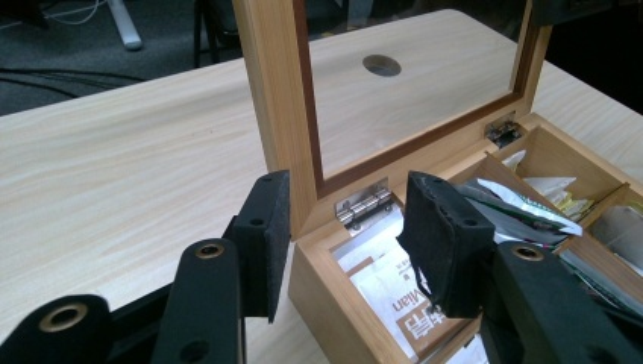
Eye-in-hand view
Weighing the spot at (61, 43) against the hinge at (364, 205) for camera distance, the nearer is the hinge at (364, 205).
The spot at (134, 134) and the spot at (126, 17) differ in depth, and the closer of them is the spot at (134, 134).
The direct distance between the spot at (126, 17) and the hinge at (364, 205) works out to 1781 mm.
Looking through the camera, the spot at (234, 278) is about 65 mm away.
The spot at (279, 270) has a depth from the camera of 89 mm.
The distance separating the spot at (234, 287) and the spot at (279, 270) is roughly 28 mm.
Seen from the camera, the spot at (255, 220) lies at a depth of 82 mm.
